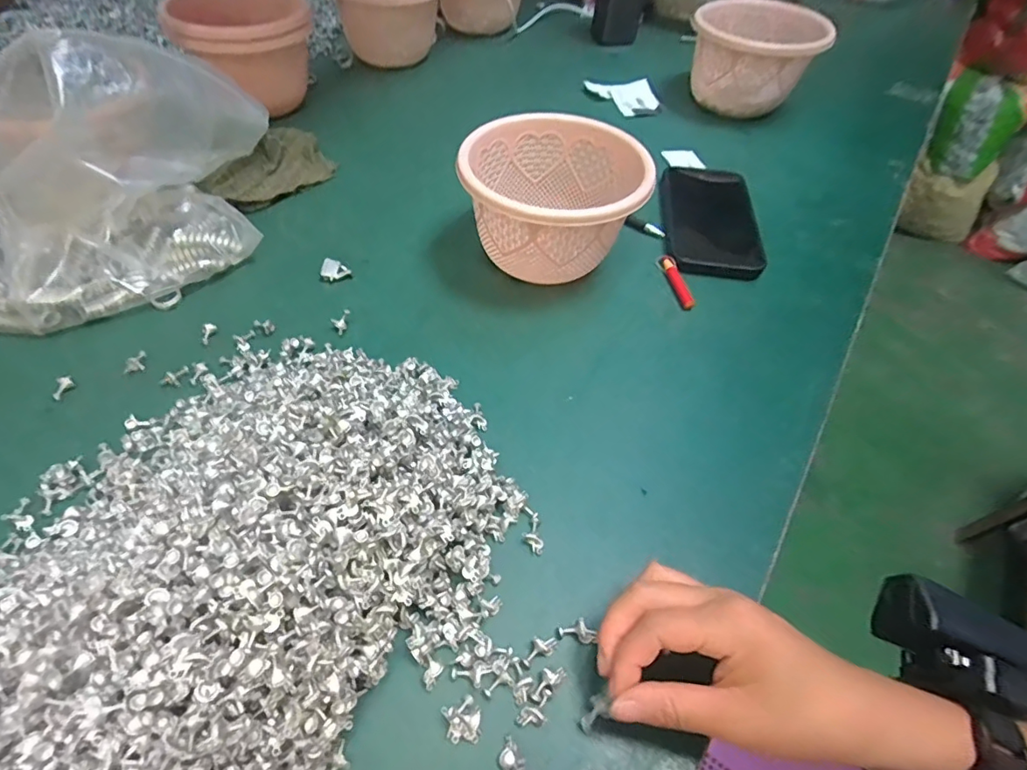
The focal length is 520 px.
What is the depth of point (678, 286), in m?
0.440
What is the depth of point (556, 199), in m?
0.391
